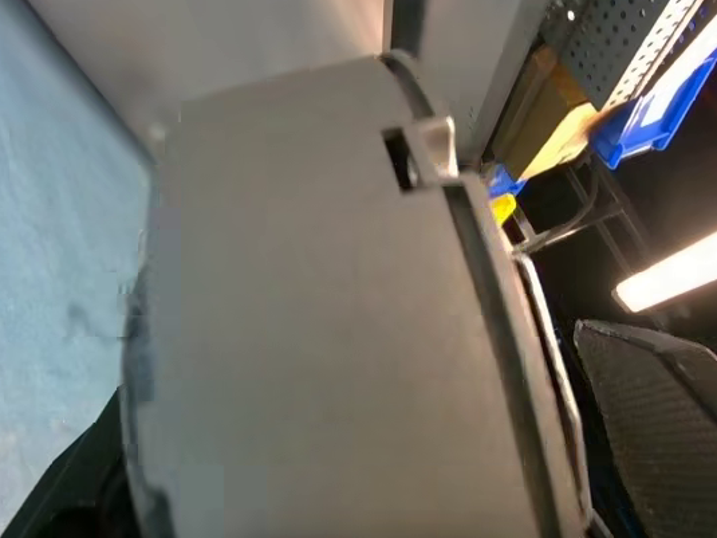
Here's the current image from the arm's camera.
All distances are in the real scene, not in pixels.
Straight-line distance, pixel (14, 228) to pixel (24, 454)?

148 millimeters

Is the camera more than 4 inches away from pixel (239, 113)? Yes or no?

no

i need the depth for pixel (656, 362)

77 millimeters

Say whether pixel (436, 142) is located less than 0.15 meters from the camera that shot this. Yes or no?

yes

